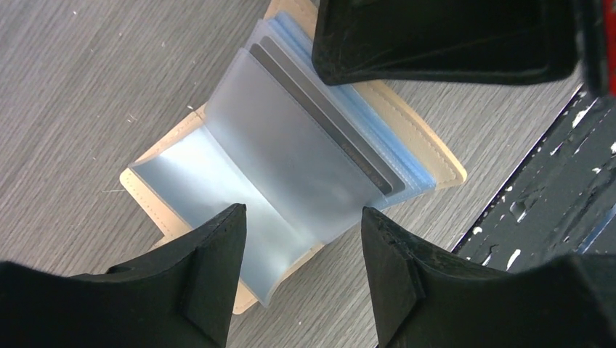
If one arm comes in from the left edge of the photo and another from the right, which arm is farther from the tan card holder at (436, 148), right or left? left
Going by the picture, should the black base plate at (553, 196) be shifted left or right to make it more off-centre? right
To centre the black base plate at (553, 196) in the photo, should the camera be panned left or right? right
